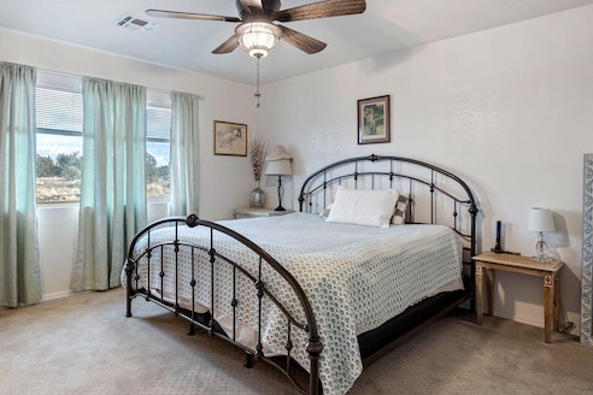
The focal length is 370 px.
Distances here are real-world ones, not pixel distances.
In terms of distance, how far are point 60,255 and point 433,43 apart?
4198mm

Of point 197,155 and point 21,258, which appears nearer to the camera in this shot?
point 21,258

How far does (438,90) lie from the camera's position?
11.8ft

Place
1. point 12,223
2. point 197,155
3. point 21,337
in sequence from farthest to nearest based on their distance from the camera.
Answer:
point 197,155
point 12,223
point 21,337

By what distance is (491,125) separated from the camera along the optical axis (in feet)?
10.9

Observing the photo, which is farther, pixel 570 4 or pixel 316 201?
pixel 316 201

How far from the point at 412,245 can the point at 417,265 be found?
0.15 metres

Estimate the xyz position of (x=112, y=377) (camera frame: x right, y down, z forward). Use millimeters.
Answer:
(-1086, 1059, 2219)

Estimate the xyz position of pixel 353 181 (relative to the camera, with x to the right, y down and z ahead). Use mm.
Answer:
(649, -191, 4257)

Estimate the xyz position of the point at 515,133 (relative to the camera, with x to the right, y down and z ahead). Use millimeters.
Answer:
(1853, -552, 3184)

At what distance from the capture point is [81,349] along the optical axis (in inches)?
100

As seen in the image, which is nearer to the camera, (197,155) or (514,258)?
(514,258)

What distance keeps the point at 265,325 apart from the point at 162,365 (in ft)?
2.89

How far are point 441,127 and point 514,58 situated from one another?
2.64 feet

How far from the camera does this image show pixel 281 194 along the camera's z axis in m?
5.02

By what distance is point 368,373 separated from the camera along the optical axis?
7.59ft

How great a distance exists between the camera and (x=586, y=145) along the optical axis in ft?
9.42

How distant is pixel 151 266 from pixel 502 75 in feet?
10.9

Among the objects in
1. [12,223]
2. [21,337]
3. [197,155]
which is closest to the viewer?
[21,337]

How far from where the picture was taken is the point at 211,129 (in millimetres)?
4775

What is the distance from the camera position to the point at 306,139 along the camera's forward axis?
472 centimetres

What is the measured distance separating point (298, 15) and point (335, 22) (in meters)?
1.04

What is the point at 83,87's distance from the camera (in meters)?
3.65
